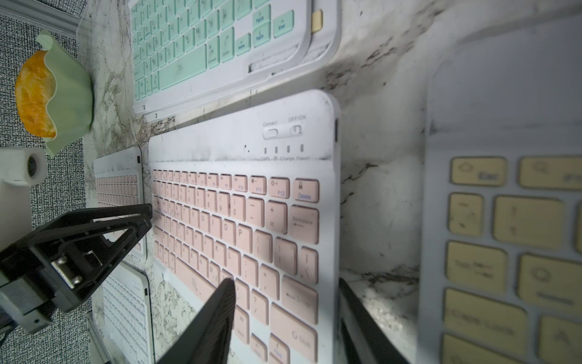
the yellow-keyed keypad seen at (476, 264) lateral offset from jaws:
Right: 7.1 cm
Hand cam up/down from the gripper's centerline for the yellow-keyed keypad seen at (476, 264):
Up
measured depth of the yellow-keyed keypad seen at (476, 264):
7.5 cm
